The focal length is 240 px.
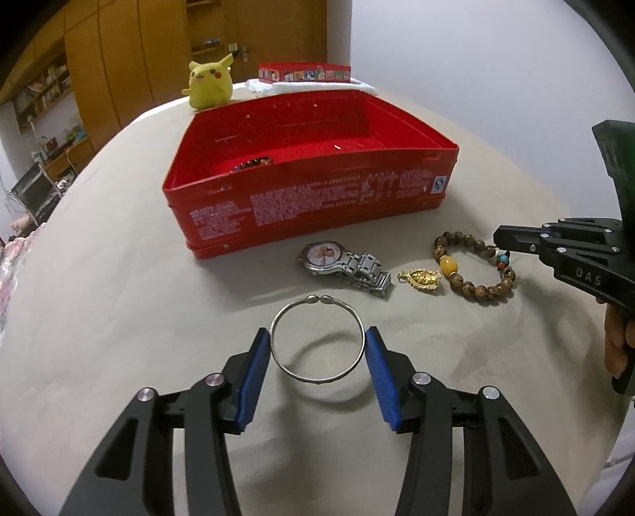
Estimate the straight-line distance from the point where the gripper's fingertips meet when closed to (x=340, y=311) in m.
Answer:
0.029

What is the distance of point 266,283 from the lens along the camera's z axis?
0.168m

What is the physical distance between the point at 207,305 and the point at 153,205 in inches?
6.69

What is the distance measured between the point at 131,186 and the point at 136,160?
121mm

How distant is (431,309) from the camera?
0.153m

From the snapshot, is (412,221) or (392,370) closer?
(392,370)

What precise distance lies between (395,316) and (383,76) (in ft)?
6.117

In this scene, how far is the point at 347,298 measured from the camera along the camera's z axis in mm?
160

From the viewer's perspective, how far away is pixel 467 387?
117mm

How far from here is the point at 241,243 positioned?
0.599 ft

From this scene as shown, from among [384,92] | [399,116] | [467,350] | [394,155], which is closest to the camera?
[467,350]

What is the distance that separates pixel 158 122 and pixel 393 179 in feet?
2.347

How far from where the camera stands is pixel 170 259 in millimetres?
182

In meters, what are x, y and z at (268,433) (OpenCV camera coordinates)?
(-0.026, 0.087, 0.107)

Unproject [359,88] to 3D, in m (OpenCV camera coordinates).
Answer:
(0.125, -0.541, 0.570)

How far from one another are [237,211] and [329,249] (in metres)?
0.071

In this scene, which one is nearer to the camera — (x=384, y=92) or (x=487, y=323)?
(x=487, y=323)

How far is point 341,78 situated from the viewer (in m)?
0.590

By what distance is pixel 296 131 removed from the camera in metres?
0.322

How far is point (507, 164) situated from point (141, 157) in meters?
0.703

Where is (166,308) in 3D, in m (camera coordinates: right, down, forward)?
(-0.111, 0.028, 0.154)

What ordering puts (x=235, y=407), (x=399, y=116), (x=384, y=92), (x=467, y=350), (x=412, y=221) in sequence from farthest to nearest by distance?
(x=384, y=92) → (x=399, y=116) → (x=412, y=221) → (x=467, y=350) → (x=235, y=407)

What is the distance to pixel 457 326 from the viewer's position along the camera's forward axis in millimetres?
144

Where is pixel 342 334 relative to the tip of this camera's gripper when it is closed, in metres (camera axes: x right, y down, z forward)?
(0.015, 0.004, 0.014)

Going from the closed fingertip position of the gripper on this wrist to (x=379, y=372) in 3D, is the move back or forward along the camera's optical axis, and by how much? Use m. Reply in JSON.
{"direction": "back", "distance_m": 0.041}

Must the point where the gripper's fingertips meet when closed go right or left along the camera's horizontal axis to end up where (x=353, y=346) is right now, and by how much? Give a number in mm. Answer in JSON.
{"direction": "right", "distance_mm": 21}

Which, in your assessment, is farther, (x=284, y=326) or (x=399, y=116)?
(x=399, y=116)
